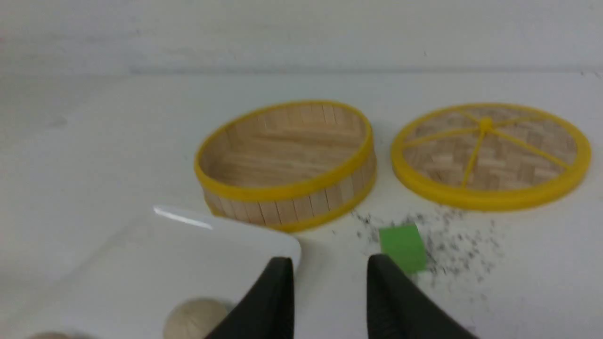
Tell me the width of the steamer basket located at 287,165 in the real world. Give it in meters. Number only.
0.199
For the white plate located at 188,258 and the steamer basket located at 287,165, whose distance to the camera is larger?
steamer basket
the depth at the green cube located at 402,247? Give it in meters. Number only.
0.381
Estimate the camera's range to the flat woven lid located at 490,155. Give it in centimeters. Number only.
47.7
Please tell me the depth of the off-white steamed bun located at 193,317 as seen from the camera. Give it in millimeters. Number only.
342
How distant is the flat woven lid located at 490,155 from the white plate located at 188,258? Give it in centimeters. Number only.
35.0
